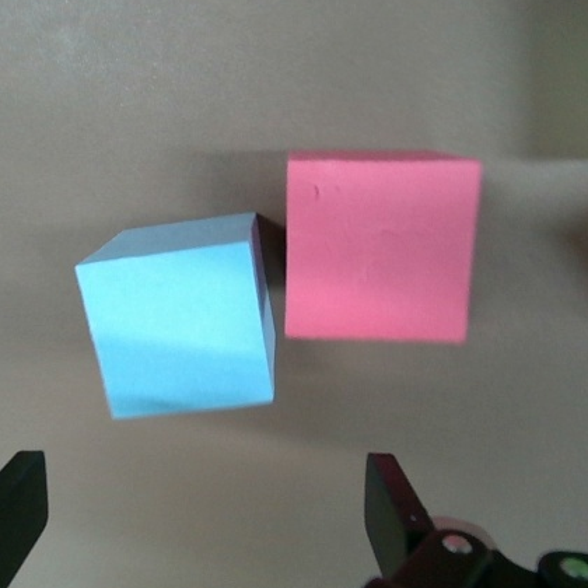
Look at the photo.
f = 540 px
Would cropping away the left half of the photo leave the light blue block located at (174,293) in it?
Answer:
No
Reading the objects left to right like words in a sentence, does the pink block located at (380,220) come after or before the light blue block located at (174,293)?
Answer:
After
